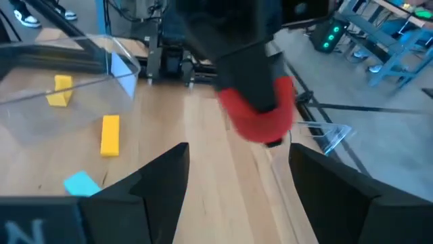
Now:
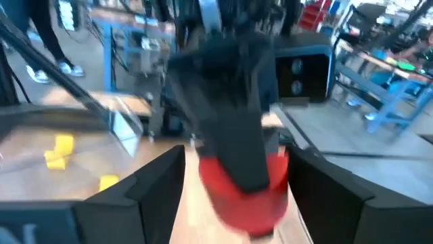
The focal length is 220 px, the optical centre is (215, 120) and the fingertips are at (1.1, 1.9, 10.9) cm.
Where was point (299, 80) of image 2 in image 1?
[304, 2]
